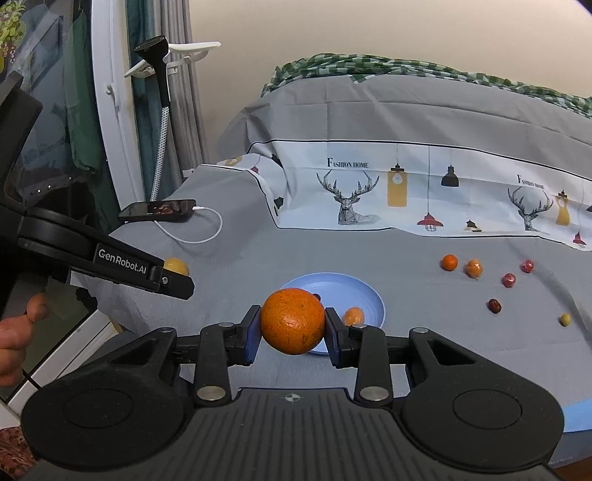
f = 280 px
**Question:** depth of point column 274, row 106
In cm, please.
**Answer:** 81.4

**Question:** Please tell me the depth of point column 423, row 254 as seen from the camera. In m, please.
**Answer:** 0.619

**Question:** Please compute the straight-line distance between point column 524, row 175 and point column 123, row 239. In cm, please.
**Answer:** 105.1

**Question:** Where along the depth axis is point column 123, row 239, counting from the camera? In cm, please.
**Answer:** 43.5

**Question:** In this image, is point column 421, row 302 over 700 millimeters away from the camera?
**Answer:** no

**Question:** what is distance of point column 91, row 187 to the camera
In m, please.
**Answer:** 1.316

